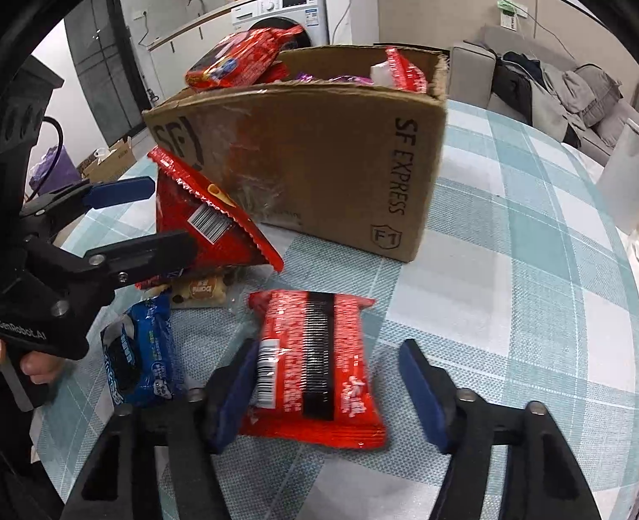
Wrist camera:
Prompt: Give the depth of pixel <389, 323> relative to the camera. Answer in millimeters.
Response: about 132 mm

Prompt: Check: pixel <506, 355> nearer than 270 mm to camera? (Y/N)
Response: Y

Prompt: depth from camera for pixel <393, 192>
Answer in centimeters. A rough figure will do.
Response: about 12 cm

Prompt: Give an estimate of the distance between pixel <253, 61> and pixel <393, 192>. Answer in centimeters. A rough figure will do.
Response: about 11 cm

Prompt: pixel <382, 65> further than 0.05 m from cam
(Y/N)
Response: Y

